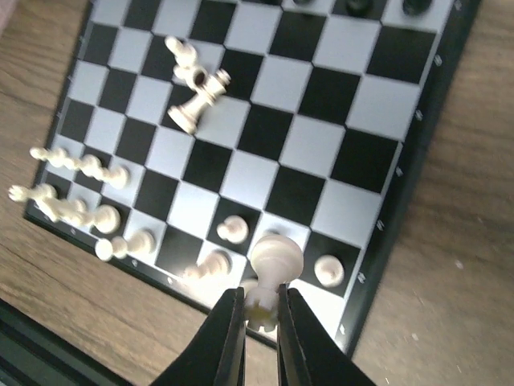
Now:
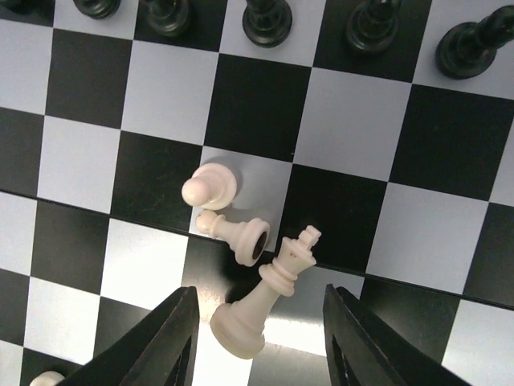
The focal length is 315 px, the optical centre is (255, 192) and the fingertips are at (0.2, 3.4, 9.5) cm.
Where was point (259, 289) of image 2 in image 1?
[196, 100]
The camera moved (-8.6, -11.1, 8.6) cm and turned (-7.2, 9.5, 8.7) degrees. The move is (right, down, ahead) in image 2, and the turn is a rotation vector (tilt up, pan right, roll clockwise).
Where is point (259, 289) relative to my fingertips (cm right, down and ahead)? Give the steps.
In image 1: (196, 100)
Lens distortion: small
With the camera's turn undone = (196, 100) rotated by (7.2, -9.5, -8.7) degrees = (118, 65)
Shift in y = 65 - 289 = -224 px
Pixels from centre = 65 - 192 = -127 px
Depth = (focal length * move down - pixels from centre * move ahead) / shift = (315 * (-11.1) - (-127) * 8.6) / (-224) = (-3496.5 - (-1092.2)) / (-224) = -2404.3 / (-224) = 10.7 cm
Right of the camera = (x - centre x) * depth / focal length = (259 - 255) * 10.7 / 315 = 0.1 cm
Down from the camera = (y - centre y) * depth / focal length = (289 - 192) * 10.7 / 315 = 3.3 cm
From the fingertips = (right, down, depth) - fingertips = (0.1, 3.3, 10.7) - (0.2, 3.4, 9.5) = (-0.1, -0.1, 1.2) cm
Is that point where the fingertips would close? maybe
